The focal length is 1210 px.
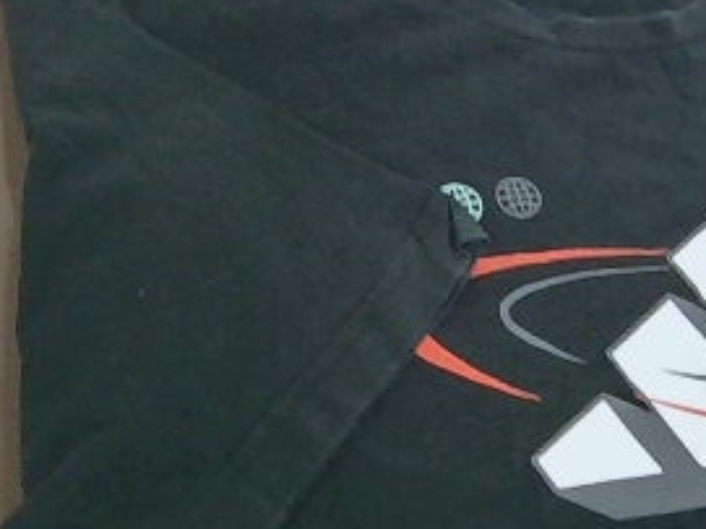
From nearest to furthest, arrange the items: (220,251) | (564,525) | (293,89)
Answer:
(564,525) → (220,251) → (293,89)

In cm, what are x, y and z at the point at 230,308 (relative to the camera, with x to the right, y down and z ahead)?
(-4.1, 1.5, 40.9)

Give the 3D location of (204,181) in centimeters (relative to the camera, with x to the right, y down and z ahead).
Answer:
(-5.2, -2.9, 43.2)

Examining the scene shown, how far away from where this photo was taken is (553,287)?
43.2 cm

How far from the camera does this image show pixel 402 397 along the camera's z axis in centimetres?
40.2

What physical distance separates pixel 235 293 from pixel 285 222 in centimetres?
3.4

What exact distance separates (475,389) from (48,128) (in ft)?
0.562

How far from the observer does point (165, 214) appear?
1.383 ft

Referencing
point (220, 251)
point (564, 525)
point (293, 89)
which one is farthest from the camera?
point (293, 89)

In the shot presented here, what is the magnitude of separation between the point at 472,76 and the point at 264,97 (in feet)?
0.269

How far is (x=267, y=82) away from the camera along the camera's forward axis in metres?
0.457

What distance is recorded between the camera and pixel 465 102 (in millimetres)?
466

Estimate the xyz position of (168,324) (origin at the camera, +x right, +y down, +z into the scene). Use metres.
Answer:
(-0.060, 0.020, 0.400)

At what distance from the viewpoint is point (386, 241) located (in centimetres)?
43.0

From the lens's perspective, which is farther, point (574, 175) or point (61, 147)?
point (574, 175)

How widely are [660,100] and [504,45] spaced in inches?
2.65

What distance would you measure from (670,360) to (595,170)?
0.276ft

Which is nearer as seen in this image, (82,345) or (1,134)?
(82,345)

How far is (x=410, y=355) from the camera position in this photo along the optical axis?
0.410m

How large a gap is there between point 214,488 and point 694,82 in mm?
262

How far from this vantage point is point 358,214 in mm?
434

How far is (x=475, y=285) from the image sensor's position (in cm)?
43.0
